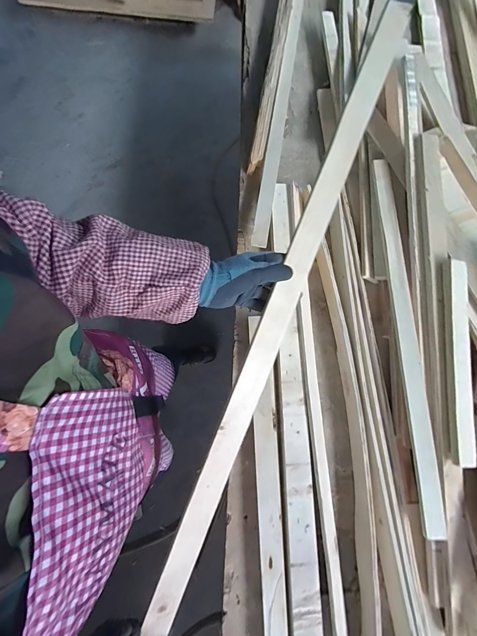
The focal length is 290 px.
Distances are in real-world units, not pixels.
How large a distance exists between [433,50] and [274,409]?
1142mm

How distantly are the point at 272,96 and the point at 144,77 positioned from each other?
119.5 centimetres

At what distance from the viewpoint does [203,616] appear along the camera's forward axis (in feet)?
3.530

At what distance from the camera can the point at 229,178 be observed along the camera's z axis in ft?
4.435

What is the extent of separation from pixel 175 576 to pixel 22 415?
14.87 inches

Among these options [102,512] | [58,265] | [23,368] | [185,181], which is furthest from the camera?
[185,181]

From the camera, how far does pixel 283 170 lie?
2.459 ft

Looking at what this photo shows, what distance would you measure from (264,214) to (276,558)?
0.685 m

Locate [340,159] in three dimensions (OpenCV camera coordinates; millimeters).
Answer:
(147, -232, 408)

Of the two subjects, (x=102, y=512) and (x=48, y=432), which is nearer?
(x=48, y=432)

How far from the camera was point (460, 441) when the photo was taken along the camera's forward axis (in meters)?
0.536

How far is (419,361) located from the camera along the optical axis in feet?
1.876

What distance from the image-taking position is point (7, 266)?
16.6 centimetres

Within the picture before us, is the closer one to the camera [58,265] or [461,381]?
[58,265]

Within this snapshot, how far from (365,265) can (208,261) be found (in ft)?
1.442

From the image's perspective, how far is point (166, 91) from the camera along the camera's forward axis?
1.477 meters

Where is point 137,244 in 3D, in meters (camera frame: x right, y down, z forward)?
(-0.109, -0.080, 0.299)

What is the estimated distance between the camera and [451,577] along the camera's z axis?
530mm

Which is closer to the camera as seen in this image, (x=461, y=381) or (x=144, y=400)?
(x=144, y=400)

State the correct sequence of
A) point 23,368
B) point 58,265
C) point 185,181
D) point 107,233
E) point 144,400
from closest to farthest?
point 23,368 → point 58,265 → point 107,233 → point 144,400 → point 185,181

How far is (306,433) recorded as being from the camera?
0.584 metres

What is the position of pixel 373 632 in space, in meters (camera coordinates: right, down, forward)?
(0.232, 0.542, 0.542)

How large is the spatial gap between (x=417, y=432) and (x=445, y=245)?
368 mm
